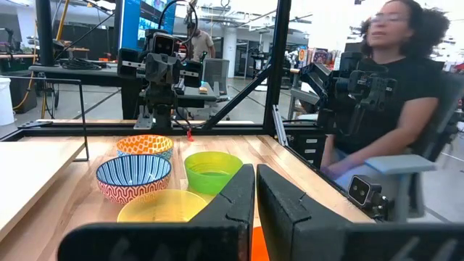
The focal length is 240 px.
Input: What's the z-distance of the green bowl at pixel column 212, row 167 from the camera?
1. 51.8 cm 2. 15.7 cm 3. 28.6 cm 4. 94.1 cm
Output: 1
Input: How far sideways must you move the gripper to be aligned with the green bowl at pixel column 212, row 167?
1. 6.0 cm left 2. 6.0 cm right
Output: 1
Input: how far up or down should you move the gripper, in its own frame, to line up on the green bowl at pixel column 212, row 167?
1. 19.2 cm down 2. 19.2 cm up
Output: 1
